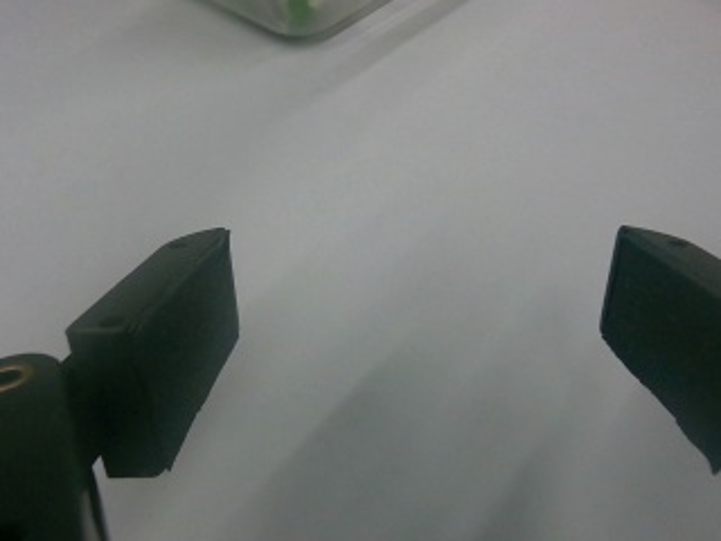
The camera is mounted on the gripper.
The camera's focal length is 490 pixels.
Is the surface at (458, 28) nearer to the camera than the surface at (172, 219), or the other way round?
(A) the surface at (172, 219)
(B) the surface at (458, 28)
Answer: (A) the surface at (172, 219)
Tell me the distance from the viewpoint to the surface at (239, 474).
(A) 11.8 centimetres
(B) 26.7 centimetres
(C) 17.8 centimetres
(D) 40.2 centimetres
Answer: (A) 11.8 centimetres
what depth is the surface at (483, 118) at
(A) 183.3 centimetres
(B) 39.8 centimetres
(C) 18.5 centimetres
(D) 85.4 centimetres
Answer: (C) 18.5 centimetres
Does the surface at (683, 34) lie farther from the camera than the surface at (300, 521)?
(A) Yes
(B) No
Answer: (A) Yes
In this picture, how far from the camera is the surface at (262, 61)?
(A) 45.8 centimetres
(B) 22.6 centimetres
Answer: (B) 22.6 centimetres
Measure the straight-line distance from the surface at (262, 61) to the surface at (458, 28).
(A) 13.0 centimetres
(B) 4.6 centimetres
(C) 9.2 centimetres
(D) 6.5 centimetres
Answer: (C) 9.2 centimetres
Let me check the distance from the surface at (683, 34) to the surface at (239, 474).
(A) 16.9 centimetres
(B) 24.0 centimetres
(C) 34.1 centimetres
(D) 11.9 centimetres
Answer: (B) 24.0 centimetres
